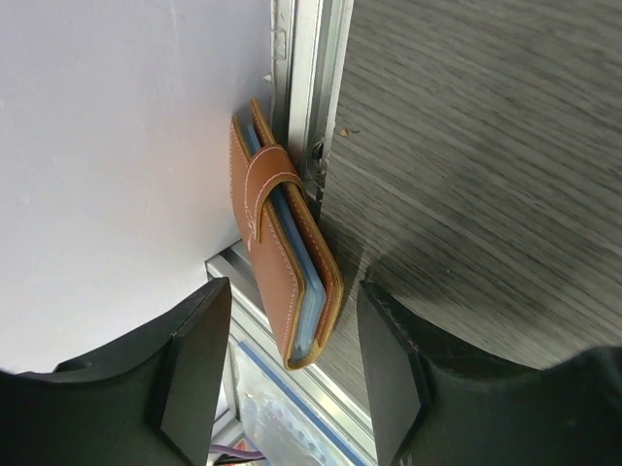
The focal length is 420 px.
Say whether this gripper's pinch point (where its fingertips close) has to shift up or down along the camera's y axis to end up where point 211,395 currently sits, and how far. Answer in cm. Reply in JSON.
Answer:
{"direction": "down", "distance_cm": 2.7}

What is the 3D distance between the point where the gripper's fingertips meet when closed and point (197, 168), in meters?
0.09

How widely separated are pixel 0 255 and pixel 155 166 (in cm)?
7.0

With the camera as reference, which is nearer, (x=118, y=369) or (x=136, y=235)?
(x=118, y=369)

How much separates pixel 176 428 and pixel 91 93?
12.2 centimetres

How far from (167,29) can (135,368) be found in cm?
13.4

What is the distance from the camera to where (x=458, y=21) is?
0.281 ft

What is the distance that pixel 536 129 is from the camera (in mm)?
86

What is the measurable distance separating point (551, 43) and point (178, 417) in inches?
3.99

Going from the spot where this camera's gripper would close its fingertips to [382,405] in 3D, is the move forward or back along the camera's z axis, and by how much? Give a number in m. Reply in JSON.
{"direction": "back", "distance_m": 0.042}

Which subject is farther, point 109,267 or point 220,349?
point 109,267

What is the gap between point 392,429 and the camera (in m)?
0.10

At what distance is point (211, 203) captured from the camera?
23.6 centimetres

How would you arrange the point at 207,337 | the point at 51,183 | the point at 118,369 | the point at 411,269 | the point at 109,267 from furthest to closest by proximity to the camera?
the point at 109,267, the point at 51,183, the point at 411,269, the point at 207,337, the point at 118,369

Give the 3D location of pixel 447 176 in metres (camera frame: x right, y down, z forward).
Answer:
(0.034, -0.014, 0.107)

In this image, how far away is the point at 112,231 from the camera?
19.4 cm

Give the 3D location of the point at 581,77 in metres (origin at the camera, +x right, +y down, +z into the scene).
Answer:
(0.048, -0.028, 0.076)

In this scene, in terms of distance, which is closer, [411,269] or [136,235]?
[411,269]

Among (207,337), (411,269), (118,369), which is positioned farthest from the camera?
(411,269)

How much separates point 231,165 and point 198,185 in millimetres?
21

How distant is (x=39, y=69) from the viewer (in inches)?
5.15

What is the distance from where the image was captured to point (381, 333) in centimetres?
10.7

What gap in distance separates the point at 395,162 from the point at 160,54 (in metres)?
0.10

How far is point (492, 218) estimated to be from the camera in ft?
0.34

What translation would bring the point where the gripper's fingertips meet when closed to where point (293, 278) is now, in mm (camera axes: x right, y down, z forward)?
(1, -3, 2)

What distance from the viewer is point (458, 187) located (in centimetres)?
10.6

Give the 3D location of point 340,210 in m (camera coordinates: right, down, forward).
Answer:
(0.010, -0.008, 0.144)
